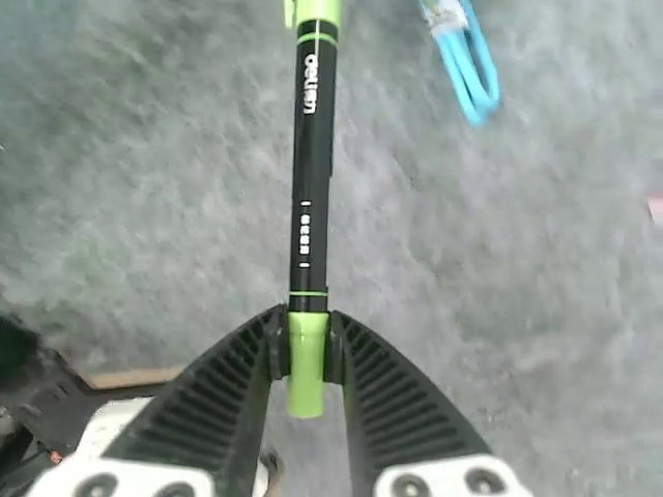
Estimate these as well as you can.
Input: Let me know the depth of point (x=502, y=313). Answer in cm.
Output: 26.2 centimetres
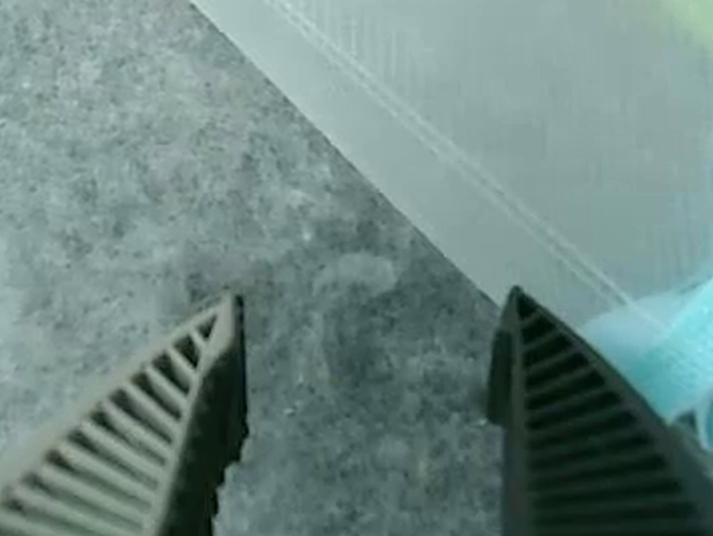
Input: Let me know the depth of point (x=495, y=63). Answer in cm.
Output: 16.4 centimetres
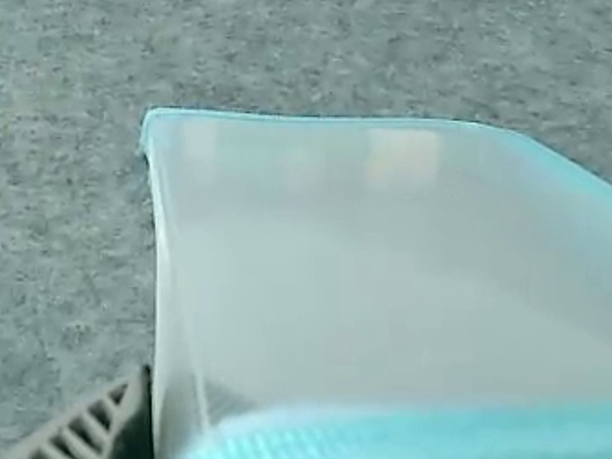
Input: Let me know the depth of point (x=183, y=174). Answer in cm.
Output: 26.2 centimetres
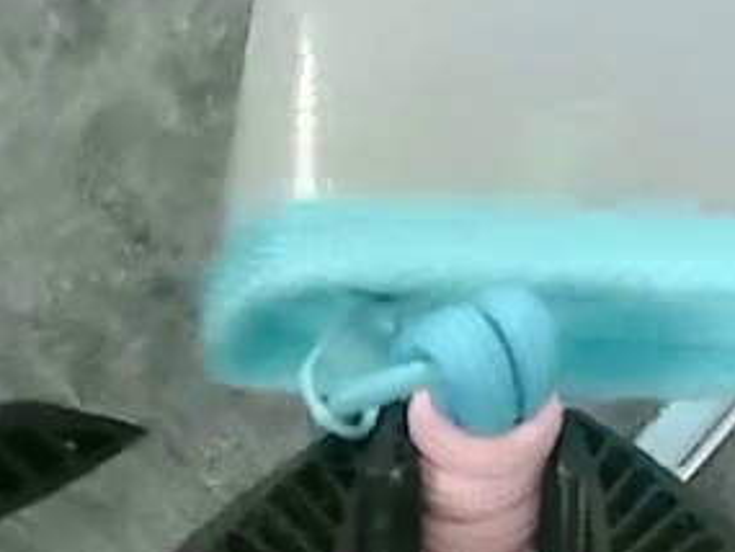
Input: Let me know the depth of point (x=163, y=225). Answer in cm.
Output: 25.8 centimetres
